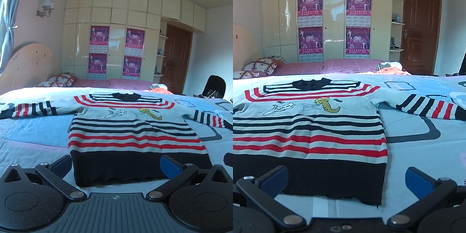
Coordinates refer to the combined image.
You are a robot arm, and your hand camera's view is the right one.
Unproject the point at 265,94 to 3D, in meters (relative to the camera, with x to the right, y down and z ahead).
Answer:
(-0.312, -0.086, 0.626)

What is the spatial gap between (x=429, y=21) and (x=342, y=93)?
3590mm

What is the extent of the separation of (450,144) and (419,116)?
14.1 centimetres

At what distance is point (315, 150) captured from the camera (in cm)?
36.2

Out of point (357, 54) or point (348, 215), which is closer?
point (348, 215)

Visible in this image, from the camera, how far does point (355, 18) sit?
2613 millimetres

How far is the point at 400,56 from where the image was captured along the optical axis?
11.311 ft

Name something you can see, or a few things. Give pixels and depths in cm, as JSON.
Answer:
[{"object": "bed", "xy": [462, 145], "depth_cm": 38.5}, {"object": "striped sweater", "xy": [303, 135], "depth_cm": 39.8}]

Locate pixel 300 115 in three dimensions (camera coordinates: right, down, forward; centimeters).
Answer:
(-13.1, -0.3, 47.5)

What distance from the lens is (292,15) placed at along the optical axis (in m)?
2.46

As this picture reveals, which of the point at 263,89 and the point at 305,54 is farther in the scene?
the point at 305,54

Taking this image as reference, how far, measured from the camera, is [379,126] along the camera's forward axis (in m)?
0.44

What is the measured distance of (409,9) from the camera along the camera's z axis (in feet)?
9.88

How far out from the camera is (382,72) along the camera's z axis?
171.1 cm

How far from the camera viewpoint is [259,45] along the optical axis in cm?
246.4

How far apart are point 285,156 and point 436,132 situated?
367mm

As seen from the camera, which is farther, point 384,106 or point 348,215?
point 384,106

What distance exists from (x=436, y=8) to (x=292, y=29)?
288.2cm
